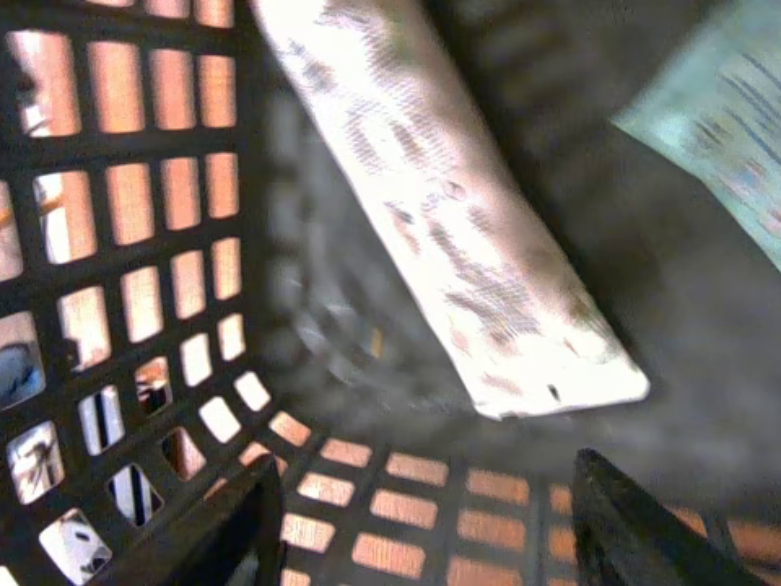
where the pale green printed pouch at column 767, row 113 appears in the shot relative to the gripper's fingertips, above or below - above
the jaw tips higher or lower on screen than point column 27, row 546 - higher
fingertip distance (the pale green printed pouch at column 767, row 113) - 15.1 cm
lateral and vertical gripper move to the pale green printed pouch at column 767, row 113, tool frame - 10.3 cm right; 5.1 cm up
